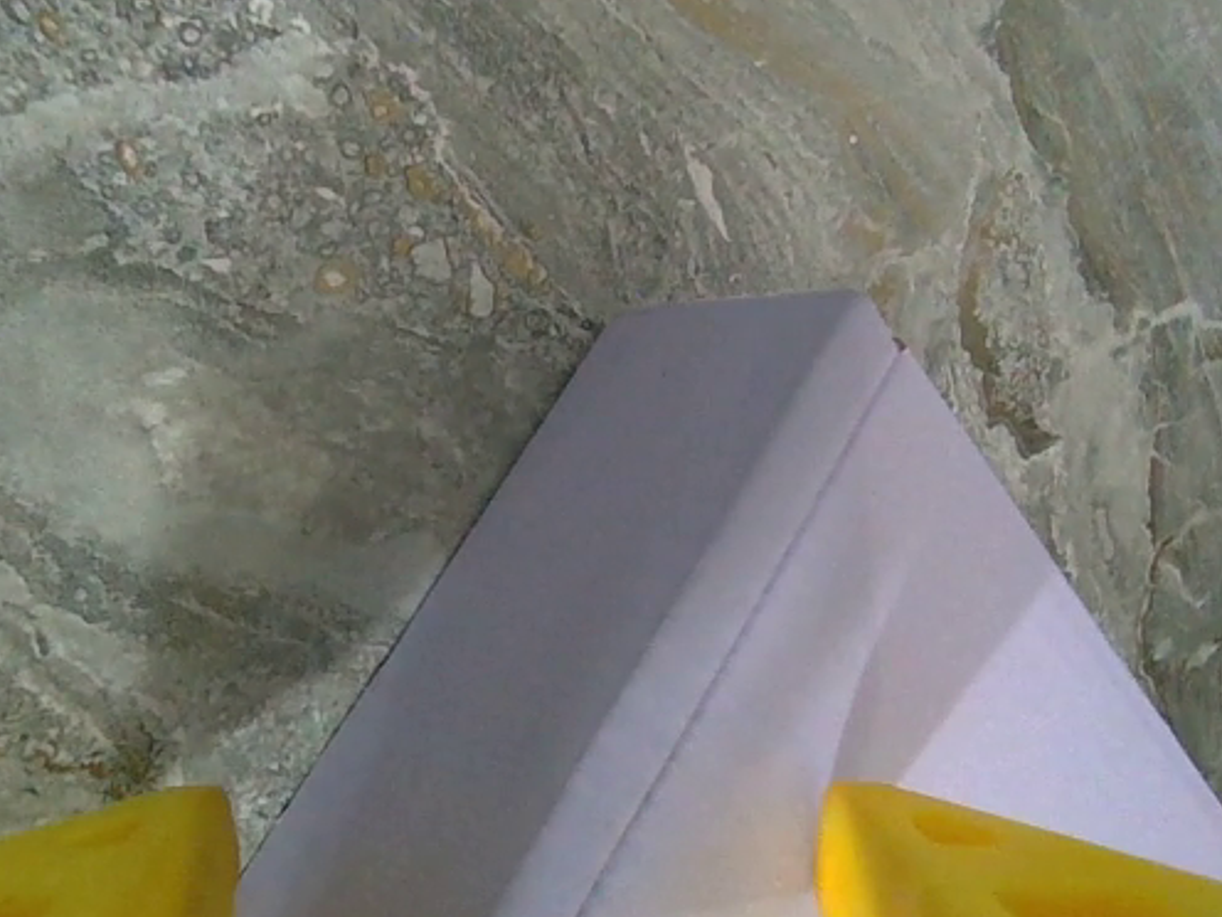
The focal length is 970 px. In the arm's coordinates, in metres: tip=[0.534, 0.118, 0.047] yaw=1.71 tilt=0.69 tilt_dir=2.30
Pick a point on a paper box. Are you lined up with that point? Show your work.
Paper box: at (695, 698)
Spot straight below the gripper: (523, 841)
Offset right in the picture ≈ 0.007 m
Offset up in the picture ≈ 0.017 m
Picture right, in the arm's axes = (cos(yaw), sin(yaw)) = (cos(1.71), sin(1.71)) = (-0.139, 0.990)
Picture up, in the arm's axes = (-sin(yaw), cos(yaw)) = (-0.990, -0.139)
Move = offset right · picture right + offset up · picture up = 0.007 · (-0.139, 0.990) + 0.017 · (-0.990, -0.139) = (-0.018, 0.005) m
New position = tip + move = (0.534, 0.118) + (-0.018, 0.005) = (0.516, 0.123) m
Distance to move = √((-0.018)² + 0.005²) = 0.019 m
Lined up (within 0.02 m)? 0.019 < 0.02, so yes
